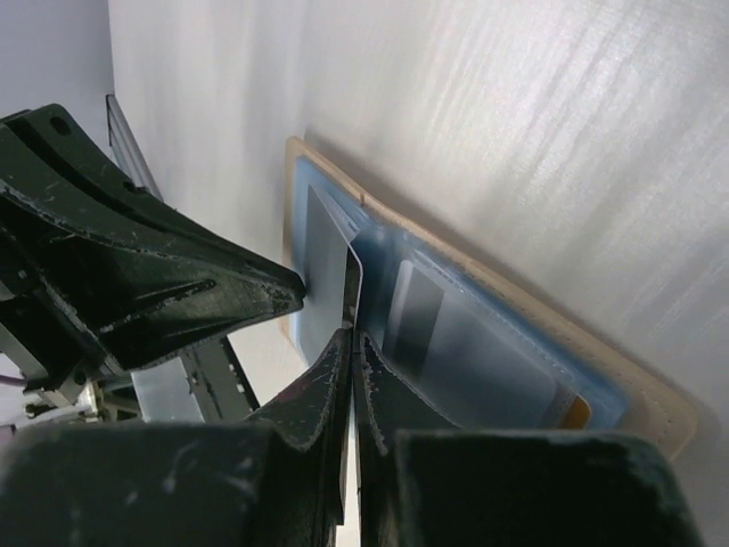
**Question:** From this vantage point, how far off is pixel (553, 258)? Tell me briefly.
**Answer:** The photo places pixel (553, 258) at a depth of 4.0 in.

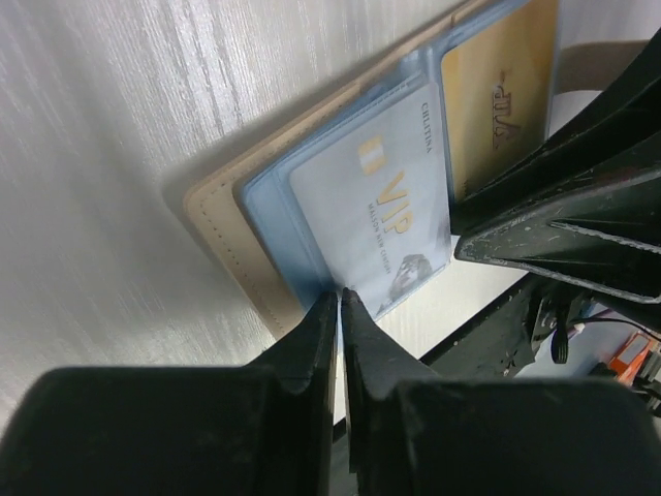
**Question:** From this vantage point, how far off is pixel (564, 230)? Tell me briefly.
**Answer:** The photo places pixel (564, 230) at a depth of 6.0 in.

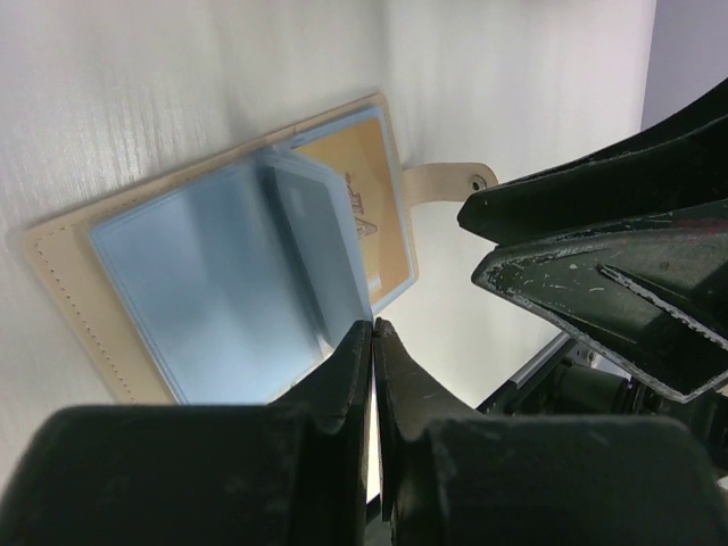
**Question:** From this vantage point, how far off is pixel (321, 25)? Tell me briefly.
**Answer:** The photo places pixel (321, 25) at a depth of 7.1 in.

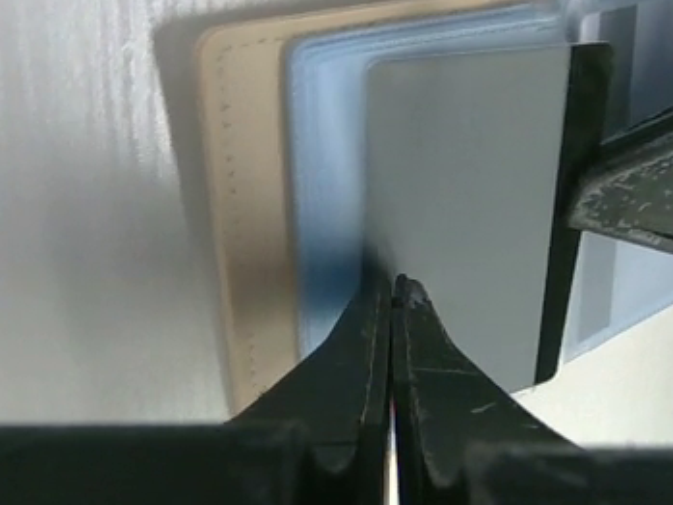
**Question:** From this vantage point, how far off is pixel (619, 478)? Tell me briefly.
**Answer:** The photo places pixel (619, 478) at a depth of 1.3 in.

